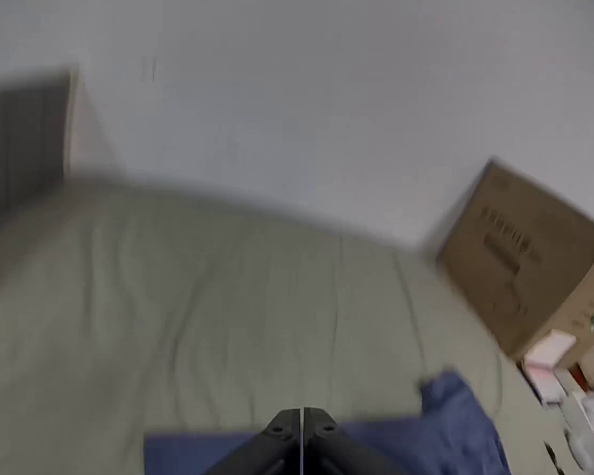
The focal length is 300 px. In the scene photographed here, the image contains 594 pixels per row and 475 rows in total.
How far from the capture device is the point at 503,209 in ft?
3.072

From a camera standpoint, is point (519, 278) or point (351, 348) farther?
point (519, 278)

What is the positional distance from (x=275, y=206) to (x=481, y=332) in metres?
0.809

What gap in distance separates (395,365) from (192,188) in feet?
2.749

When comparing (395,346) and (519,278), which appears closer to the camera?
(395,346)

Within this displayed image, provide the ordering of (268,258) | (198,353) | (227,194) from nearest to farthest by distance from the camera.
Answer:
1. (198,353)
2. (268,258)
3. (227,194)

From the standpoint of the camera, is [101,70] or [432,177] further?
[432,177]

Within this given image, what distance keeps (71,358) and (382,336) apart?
0.588m

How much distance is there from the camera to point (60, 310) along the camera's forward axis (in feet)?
1.281

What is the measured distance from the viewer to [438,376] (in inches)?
21.64

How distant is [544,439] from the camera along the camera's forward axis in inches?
18.10

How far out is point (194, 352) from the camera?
1.387 feet

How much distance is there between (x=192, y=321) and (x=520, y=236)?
0.995 meters

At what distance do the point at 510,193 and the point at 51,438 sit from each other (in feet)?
4.374

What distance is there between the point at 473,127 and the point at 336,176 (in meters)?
0.567

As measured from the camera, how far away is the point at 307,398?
1.358ft

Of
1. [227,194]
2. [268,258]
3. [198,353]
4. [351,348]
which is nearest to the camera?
[198,353]

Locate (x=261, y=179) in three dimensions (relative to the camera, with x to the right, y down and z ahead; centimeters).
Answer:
(-11.9, -19.9, 101.8)

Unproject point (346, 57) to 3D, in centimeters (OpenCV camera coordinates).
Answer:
(15.0, -57.4, 85.4)

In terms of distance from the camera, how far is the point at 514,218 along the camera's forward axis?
0.876m

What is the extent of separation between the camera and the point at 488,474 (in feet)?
1.158

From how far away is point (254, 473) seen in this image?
60 mm

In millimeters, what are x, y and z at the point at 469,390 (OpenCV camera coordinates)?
(384, 323, 535)
